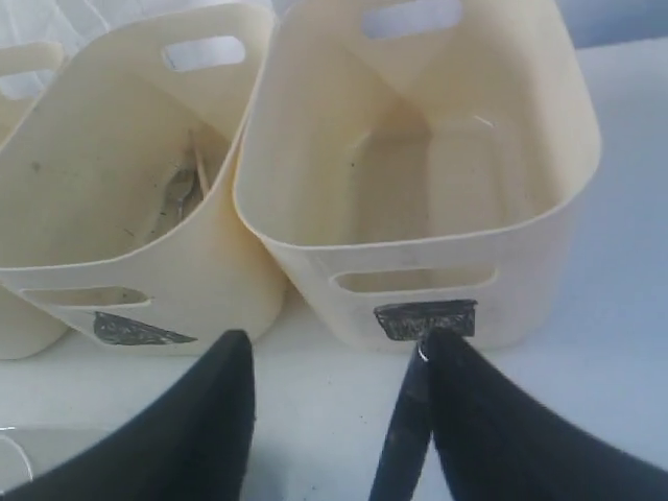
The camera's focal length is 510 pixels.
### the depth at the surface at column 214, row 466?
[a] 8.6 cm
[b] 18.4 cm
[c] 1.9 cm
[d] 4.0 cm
a

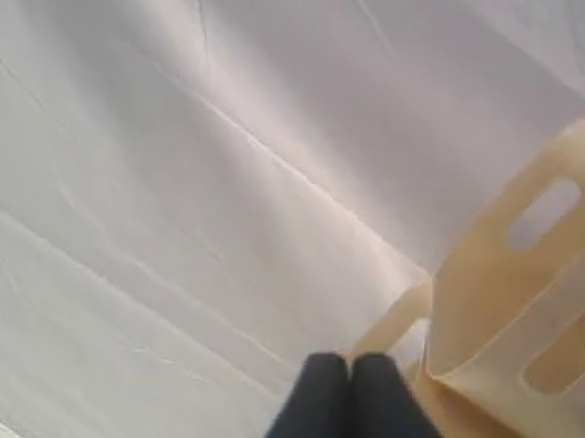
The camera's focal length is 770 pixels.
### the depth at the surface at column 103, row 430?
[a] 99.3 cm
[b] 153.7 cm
a

